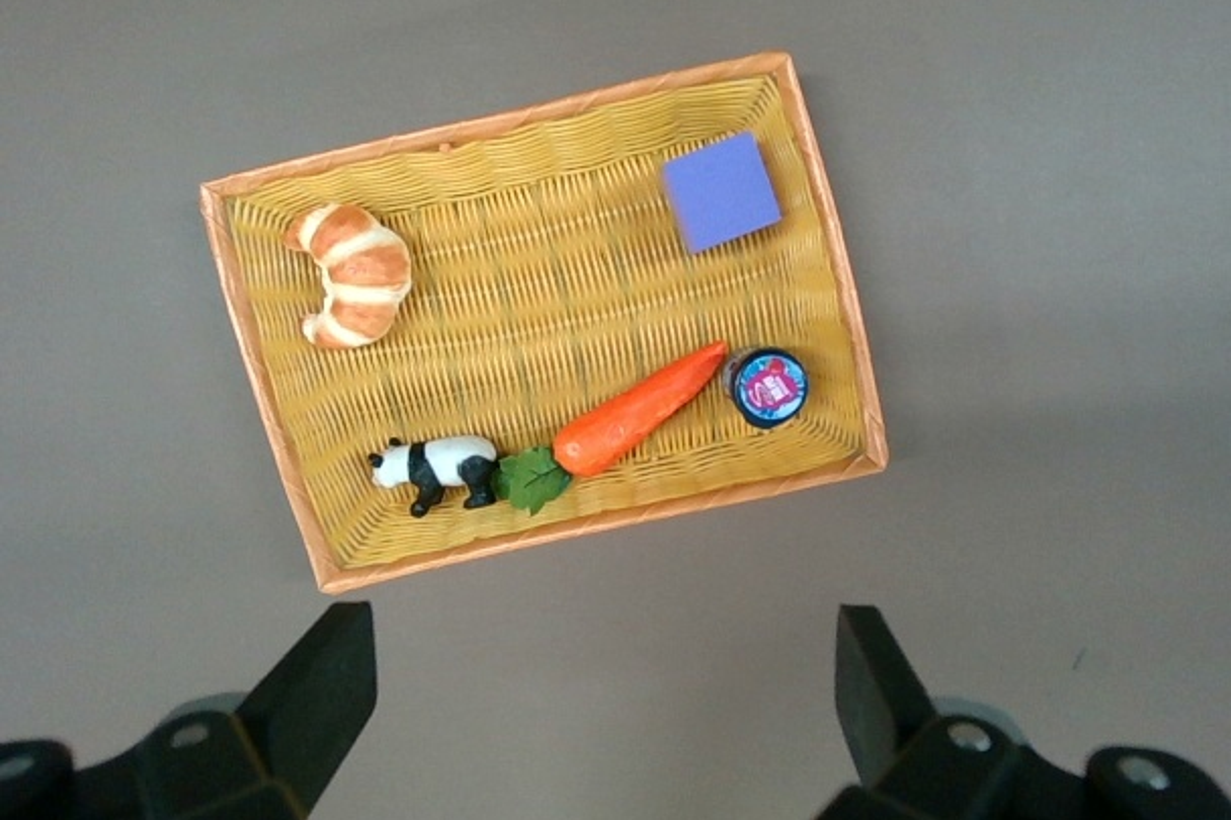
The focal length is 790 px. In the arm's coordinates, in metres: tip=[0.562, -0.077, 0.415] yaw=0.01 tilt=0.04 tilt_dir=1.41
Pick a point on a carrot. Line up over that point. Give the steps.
Carrot: at (600, 436)
Going straight down, the gripper lands at: (637, 418)
Offset right in the picture ~ -0.025 m
Offset up in the picture ~ -0.011 m
Picture right, in the arm's axes = (cos(yaw), sin(yaw)) = (cos(0.01), sin(0.01)) = (1.000, 0.010)
Picture up, in the arm's axes = (-sin(yaw), cos(yaw)) = (-0.010, 1.000)
Move = offset right * picture right + offset up * picture up = -0.025 * (1.000, 0.010) + (-0.011) * (-0.010, 1.000) = (-0.025, -0.011) m
Target = tip + move = (0.562, -0.077) + (-0.025, -0.011) = (0.537, -0.088) m
Length of the move = sqrt((-0.025)**2 + (-0.011)**2) = 0.027 m
Lined up already (within 0.02 m)? 0.027 >= 0.02, so no
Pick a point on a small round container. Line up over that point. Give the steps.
Small round container: at (766, 381)
Going straight down, the gripper lands at: (637, 418)
Offset right in the picture ~ 0.082 m
Offset up in the picture ~ 0.029 m
Picture right, in the arm's axes = (cos(yaw), sin(yaw)) = (cos(0.01), sin(0.01)) = (1.000, 0.010)
Picture up, in the arm's axes = (-sin(yaw), cos(yaw)) = (-0.010, 1.000)
Move = offset right * picture right + offset up * picture up = 0.082 * (1.000, 0.010) + 0.029 * (-0.010, 1.000) = (0.082, 0.030) m
Target = tip + move = (0.562, -0.077) + (0.082, 0.030) = (0.644, -0.047) m
Length of the move = sqrt(0.082**2 + 0.030**2) = 0.087 m
Lined up already (within 0.02 m)? 0.087 >= 0.02, so no
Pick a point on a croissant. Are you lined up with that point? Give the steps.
Croissant: at (361, 256)
Going straight down, the gripper lands at: (637, 418)
Offset right in the picture ~ -0.180 m
Offset up in the picture ~ 0.114 m
Picture right, in the arm's axes = (cos(yaw), sin(yaw)) = (cos(0.01), sin(0.01)) = (1.000, 0.010)
Picture up, in the arm's axes = (-sin(yaw), cos(yaw)) = (-0.010, 1.000)
Move = offset right * picture right + offset up * picture up = -0.180 * (1.000, 0.010) + 0.114 * (-0.010, 1.000) = (-0.181, 0.112) m
Target = tip + move = (0.562, -0.077) + (-0.181, 0.112) = (0.381, 0.035) m
Length of the move = sqrt((-0.181)**2 + 0.112**2) = 0.213 m
Lined up (within 0.02 m)? 0.213 >= 0.02, so no
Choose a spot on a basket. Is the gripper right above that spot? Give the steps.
Basket: at (559, 286)
Going straight down, the gripper lands at: (637, 418)
Offset right in the picture ~ -0.055 m
Offset up in the picture ~ 0.094 m
Picture right, in the arm's axes = (cos(yaw), sin(yaw)) = (cos(0.01), sin(0.01)) = (1.000, 0.010)
Picture up, in the arm's axes = (-sin(yaw), cos(yaw)) = (-0.010, 1.000)
Move = offset right * picture right + offset up * picture up = -0.055 * (1.000, 0.010) + 0.094 * (-0.010, 1.000) = (-0.056, 0.093) m
Target = tip + move = (0.562, -0.077) + (-0.056, 0.093) = (0.506, 0.016) m
Length of the move = sqrt((-0.056)**2 + 0.093**2) = 0.109 m
Lined up (within 0.02 m)? 0.109 >= 0.02, so no
